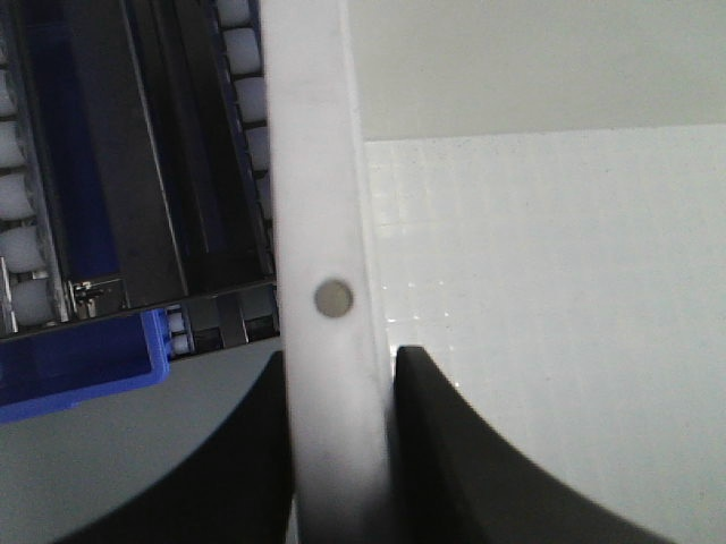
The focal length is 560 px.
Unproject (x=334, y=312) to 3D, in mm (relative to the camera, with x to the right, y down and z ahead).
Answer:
(-2, 10, 87)

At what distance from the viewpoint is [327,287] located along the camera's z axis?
0.288ft

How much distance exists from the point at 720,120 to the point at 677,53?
0.360ft

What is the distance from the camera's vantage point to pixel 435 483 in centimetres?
8.2

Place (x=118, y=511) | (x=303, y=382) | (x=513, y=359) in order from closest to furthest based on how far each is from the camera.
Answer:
(x=118, y=511)
(x=303, y=382)
(x=513, y=359)

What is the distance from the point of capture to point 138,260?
0.33m

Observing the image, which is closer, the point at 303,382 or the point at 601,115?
the point at 303,382

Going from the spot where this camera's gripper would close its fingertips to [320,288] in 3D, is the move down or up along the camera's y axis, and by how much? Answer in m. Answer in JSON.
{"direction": "up", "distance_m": 0.024}

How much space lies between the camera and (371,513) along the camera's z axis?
8.5 cm

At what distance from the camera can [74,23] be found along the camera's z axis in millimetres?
367

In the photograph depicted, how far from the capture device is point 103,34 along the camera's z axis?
0.36 meters

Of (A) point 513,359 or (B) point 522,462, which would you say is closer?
(B) point 522,462

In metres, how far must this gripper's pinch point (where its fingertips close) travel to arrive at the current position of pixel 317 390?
0.04

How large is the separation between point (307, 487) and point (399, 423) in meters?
0.03

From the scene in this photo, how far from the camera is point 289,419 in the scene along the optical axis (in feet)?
0.29

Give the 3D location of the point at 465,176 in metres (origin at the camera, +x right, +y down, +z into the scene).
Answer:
(0.067, -0.041, 0.322)

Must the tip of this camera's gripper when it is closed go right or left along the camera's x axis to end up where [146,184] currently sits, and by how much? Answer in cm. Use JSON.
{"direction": "left", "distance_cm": 12.2}

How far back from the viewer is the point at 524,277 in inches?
12.47

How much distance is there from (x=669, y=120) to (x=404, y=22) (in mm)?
218

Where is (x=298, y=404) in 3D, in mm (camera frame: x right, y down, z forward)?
(-8, 24, 87)

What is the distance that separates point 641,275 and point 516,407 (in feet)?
0.36

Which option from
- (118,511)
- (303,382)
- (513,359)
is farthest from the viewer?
(513,359)

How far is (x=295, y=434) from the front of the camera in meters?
0.09

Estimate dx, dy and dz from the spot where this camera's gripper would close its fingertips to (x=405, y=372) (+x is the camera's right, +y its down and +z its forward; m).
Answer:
(0.011, -0.007, -0.014)

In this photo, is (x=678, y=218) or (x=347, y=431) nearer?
(x=347, y=431)

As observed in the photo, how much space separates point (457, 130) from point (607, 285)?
0.400 ft

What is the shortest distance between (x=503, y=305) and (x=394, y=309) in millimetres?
64
